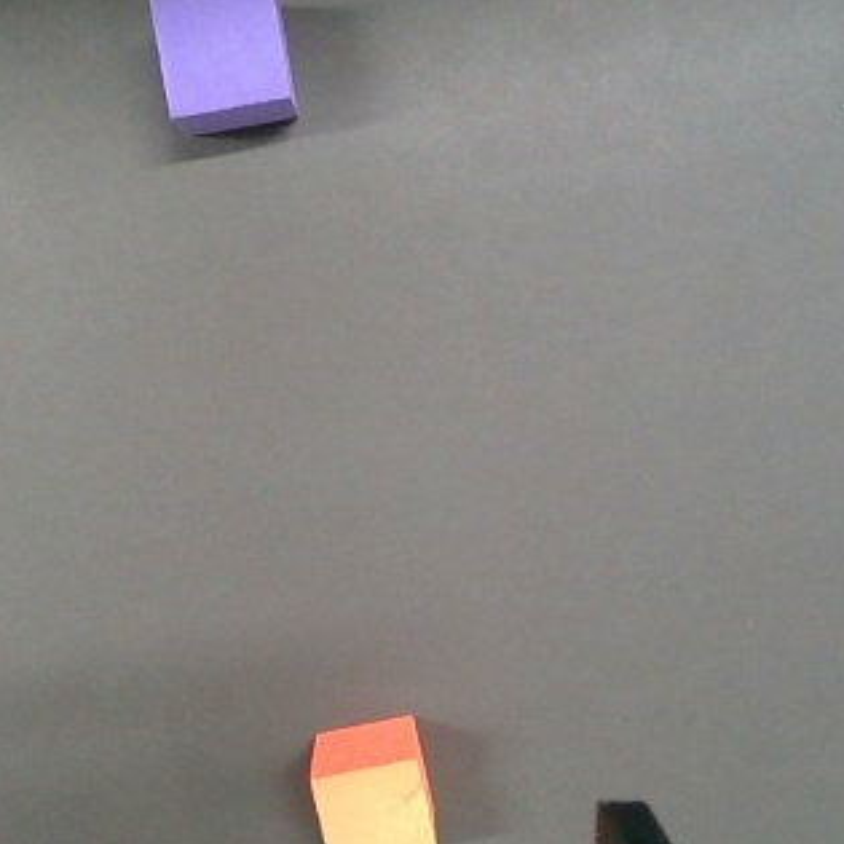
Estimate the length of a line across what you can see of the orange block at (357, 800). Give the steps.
Real span ~ 6.2 cm
Endpoints: (316, 809), (426, 787)
Apparent span = sqrt((426 - 316)**2 + (809 - 787)**2) = 112 px
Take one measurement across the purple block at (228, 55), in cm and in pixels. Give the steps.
Real span ~ 6.3 cm
Endpoints: (161, 68), (284, 45)
Apparent span = sqrt((284 - 161)**2 + (68 - 45)**2) = 125 px
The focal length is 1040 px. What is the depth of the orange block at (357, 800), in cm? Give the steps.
Depth = focal length * real span / apparent span = 1040 * 6.2 / 112 = 57.6 cm
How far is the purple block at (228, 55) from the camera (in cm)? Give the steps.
Depth = focal length * real span / apparent span = 1040 * 6.3 / 125 = 52.4 cm
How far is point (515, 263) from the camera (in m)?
0.577
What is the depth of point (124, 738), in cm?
63.2
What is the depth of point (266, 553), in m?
0.610
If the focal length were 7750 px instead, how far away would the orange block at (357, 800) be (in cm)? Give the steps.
Depth = focal length * real span / apparent span = 7750 * 6.2 / 112 = 429.0 cm
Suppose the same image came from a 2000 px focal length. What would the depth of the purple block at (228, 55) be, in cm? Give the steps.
Depth = focal length * real span / apparent span = 2000 * 6.3 / 125 = 100.8 cm
